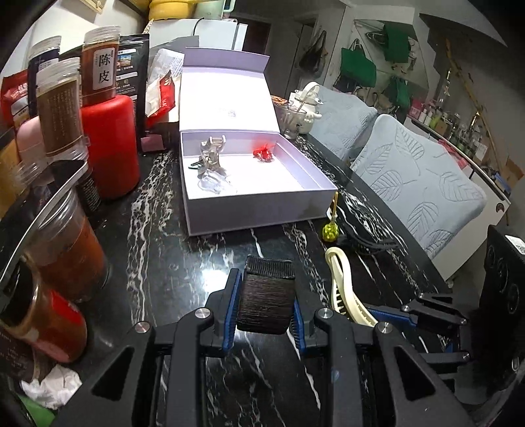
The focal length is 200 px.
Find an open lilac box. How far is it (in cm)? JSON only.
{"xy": [256, 217], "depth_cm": 26.9}
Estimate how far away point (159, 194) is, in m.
0.290
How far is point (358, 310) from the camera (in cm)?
12.6
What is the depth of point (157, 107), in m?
0.332
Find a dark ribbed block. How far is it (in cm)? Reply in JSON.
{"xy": [267, 296], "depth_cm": 8.8}
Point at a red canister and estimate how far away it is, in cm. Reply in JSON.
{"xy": [110, 145], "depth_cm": 20.4}
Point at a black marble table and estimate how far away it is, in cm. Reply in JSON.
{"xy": [171, 250], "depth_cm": 22.5}
